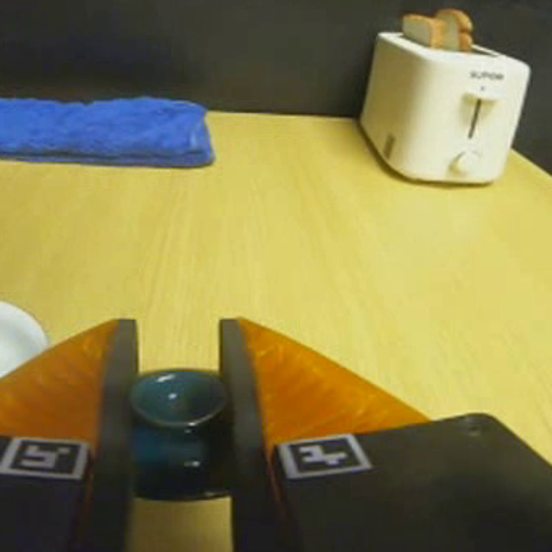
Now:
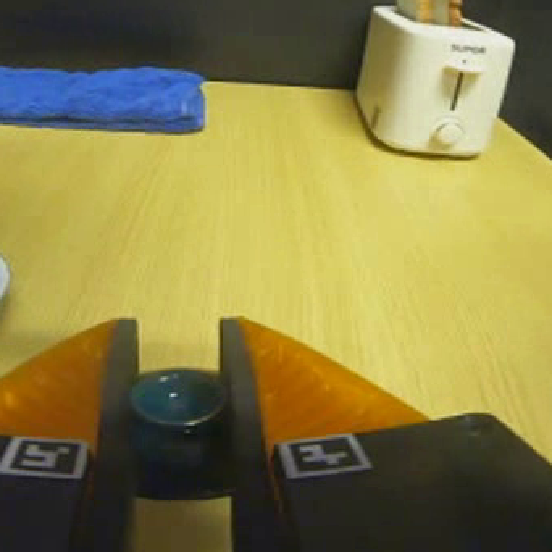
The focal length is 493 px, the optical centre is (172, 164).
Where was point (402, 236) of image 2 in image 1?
[432, 268]
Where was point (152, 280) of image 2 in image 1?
[187, 329]
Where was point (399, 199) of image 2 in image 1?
[421, 229]
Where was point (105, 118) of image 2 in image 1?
[109, 151]
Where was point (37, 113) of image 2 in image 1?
[36, 146]
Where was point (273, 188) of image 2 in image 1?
[296, 223]
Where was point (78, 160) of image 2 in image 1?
[85, 197]
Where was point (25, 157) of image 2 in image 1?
[26, 193]
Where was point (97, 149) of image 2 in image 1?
[104, 184]
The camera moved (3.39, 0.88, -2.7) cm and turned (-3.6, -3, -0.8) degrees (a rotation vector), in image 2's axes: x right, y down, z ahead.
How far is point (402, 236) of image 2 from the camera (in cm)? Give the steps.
Same point in image 1: (432, 268)
Lens distortion: too large to triangulate
Depth by eye ≈ 33.6 cm
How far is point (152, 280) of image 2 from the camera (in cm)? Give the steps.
Same point in image 1: (187, 329)
Lens distortion: too large to triangulate
Depth by eye ≈ 29.5 cm
